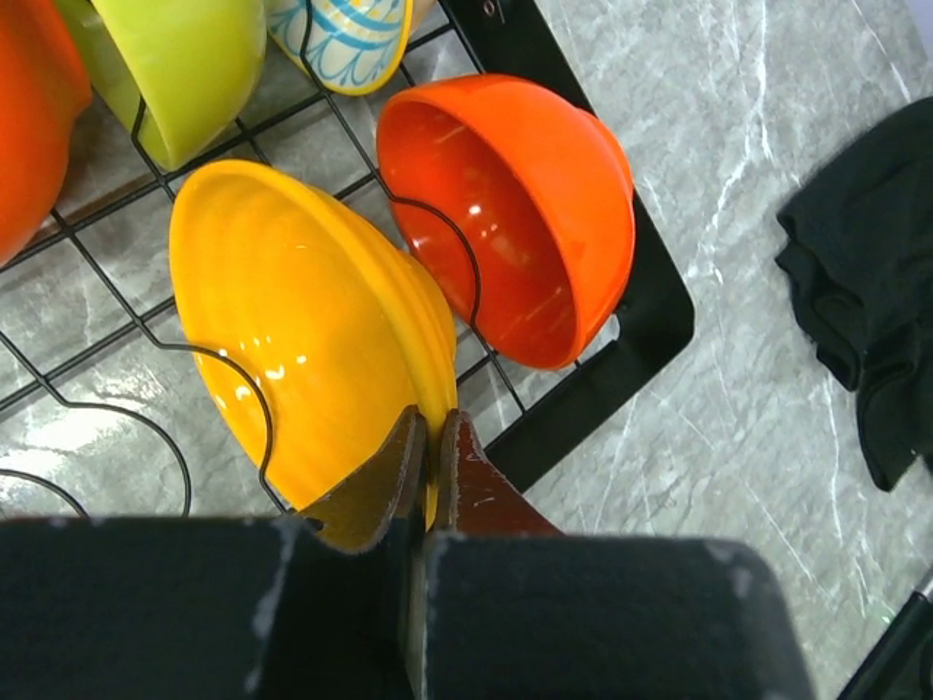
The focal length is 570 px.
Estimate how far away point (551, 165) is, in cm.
16.1
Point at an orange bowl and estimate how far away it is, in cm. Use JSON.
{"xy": [519, 166], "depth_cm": 15.6}
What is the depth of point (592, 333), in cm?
18.7
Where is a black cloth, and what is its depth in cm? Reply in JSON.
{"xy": [856, 258], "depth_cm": 33.9}
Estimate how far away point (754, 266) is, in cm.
34.3
